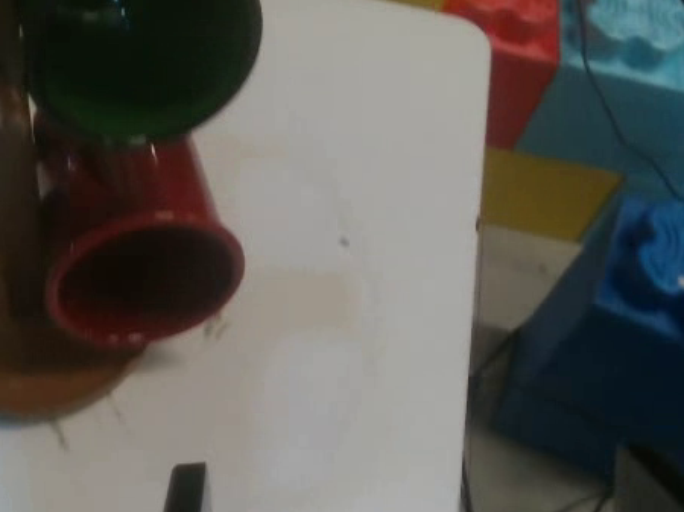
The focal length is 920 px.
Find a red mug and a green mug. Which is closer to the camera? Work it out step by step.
Red mug: pixel (146, 263), depth ≈ 51.3 cm
Green mug: pixel (137, 47), depth ≈ 37.7 cm
Compare the depths: 37.7 < 51.3
Closer: green mug
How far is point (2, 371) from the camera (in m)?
0.499
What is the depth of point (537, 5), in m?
1.058
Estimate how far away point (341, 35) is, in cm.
68.0
